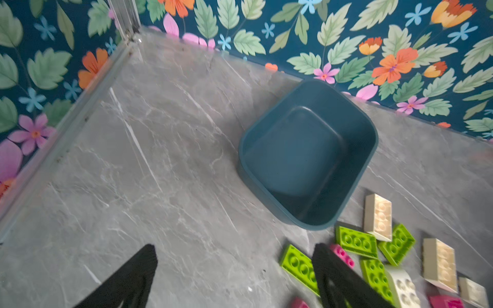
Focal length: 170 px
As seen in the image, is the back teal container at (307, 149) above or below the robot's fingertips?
In the image, the back teal container at (307, 149) is above the robot's fingertips.

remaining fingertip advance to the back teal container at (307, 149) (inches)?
It's 9.4 in.

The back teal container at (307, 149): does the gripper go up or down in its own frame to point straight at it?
It's down in the gripper's frame.

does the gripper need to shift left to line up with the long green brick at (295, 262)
no

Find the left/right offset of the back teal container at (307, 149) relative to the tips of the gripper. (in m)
Close to 0.137 m to the right.

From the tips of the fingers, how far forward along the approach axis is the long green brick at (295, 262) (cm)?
Looks like 9.3 cm.

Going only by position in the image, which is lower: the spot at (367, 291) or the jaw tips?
In the image, the spot at (367, 291) appears lower than the jaw tips.

